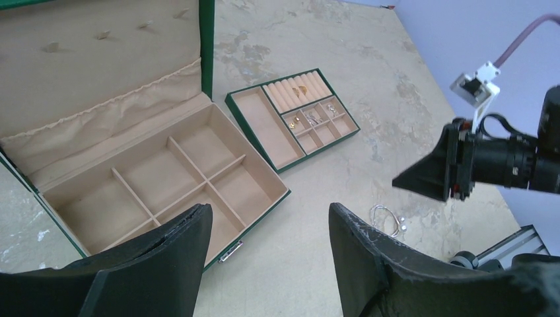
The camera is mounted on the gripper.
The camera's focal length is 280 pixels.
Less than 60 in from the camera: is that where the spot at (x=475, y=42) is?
Yes
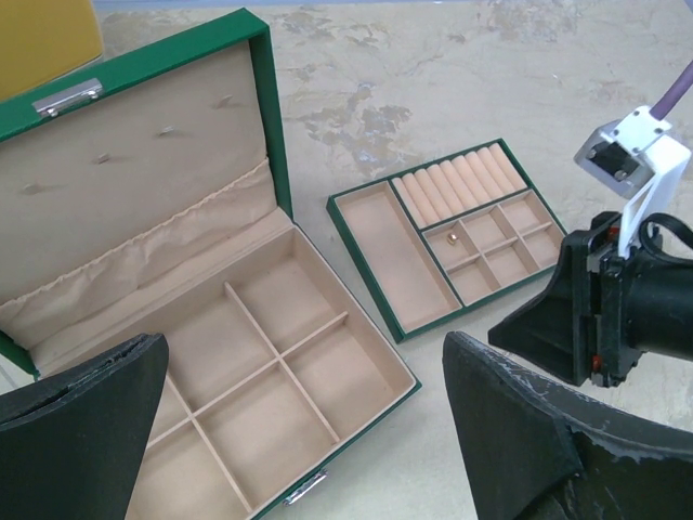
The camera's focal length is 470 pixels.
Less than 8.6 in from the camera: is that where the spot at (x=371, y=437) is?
No
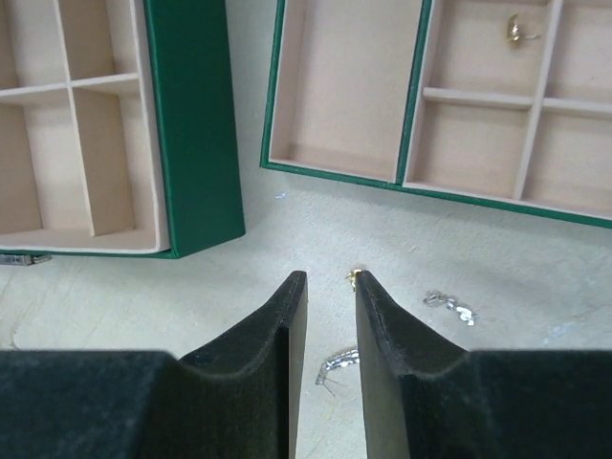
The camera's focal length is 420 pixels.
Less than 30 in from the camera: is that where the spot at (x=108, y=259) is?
Yes
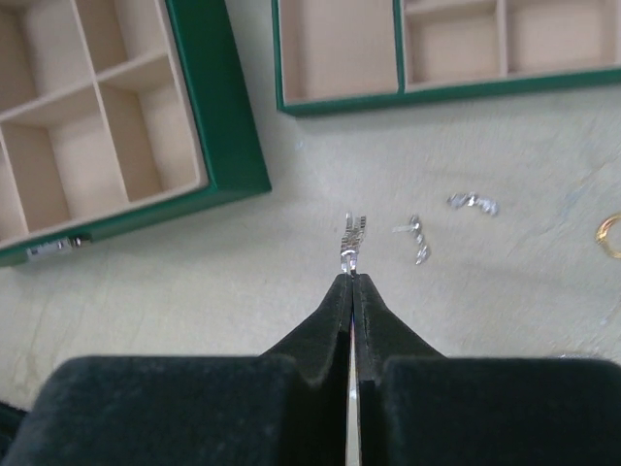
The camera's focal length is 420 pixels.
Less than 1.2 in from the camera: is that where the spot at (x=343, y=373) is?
No
